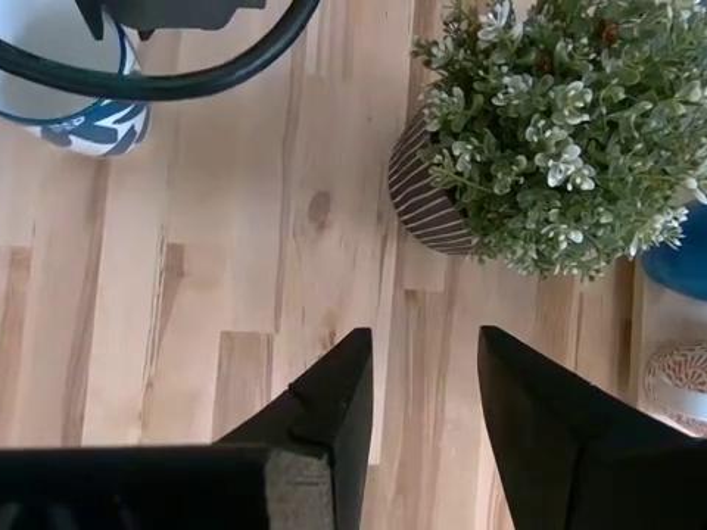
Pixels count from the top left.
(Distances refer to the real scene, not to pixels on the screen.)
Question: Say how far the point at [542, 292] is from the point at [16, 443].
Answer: approx. 42.1 centimeters

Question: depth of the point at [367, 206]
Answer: approx. 39.4 centimeters

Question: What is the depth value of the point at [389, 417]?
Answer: approx. 39.1 centimeters

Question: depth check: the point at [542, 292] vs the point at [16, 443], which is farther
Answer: the point at [542, 292]

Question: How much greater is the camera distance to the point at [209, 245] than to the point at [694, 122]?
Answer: approx. 17.5 centimeters

